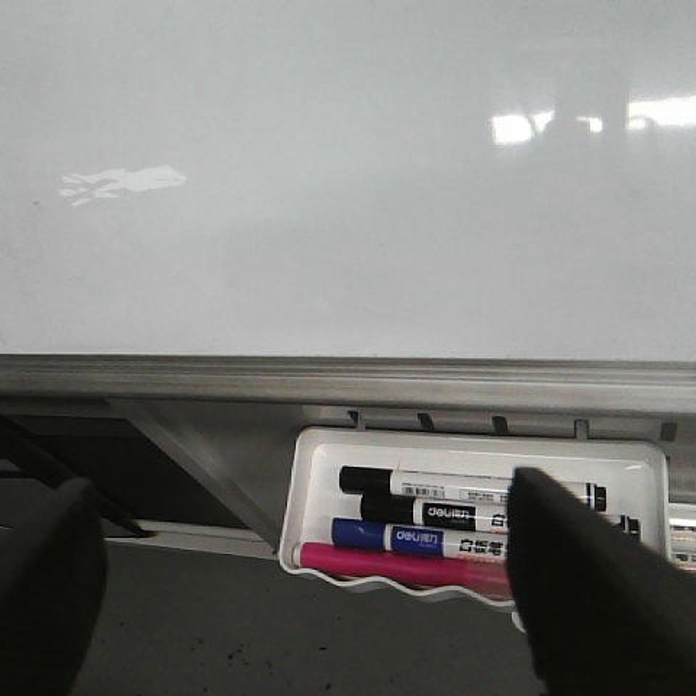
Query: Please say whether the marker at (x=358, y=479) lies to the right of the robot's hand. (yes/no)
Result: yes
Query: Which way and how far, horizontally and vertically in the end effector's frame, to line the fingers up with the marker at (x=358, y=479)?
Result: To center the marker at (x=358, y=479) on the tool axis, the gripper moves 3.6 centimeters to the right and 15.2 centimeters down.
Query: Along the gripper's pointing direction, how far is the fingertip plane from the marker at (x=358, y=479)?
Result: The marker at (x=358, y=479) lies ahead of the gripper tips, along the gripper axis, by 25.5 centimeters.
